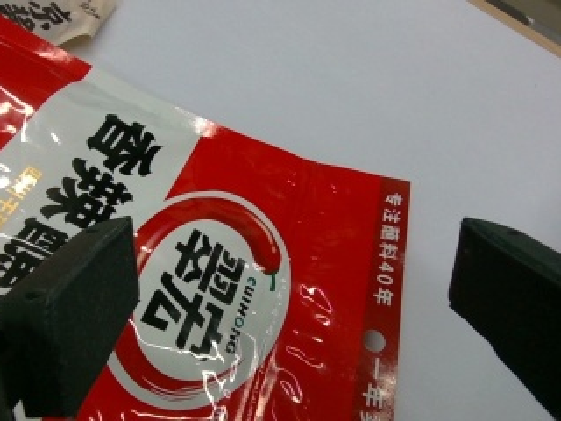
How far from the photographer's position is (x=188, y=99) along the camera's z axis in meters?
0.190

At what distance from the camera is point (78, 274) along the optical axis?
6.5 centimetres

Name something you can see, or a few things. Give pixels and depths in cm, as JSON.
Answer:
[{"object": "flat red plastic sauce packet", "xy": [197, 264], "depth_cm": 14.2}]

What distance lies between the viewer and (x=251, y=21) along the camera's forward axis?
0.241m

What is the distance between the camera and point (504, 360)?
8.3 centimetres

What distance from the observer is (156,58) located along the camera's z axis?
198 millimetres

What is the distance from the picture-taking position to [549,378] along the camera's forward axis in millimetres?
73

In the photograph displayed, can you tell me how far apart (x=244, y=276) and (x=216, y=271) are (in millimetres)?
11

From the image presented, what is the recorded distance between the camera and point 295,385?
0.127 metres

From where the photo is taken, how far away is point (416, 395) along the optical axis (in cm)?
14.1

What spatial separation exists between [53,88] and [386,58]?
206 millimetres

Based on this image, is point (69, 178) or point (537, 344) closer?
point (537, 344)

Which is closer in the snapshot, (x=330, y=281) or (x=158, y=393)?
(x=158, y=393)

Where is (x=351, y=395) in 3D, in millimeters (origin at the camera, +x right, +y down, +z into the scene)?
(24, 62, 128)

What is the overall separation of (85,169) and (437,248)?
0.520 feet

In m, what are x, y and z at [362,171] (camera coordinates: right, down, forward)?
(0.041, -0.020, 0.197)

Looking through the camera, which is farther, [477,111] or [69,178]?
[477,111]

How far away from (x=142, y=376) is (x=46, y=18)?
6.93 inches
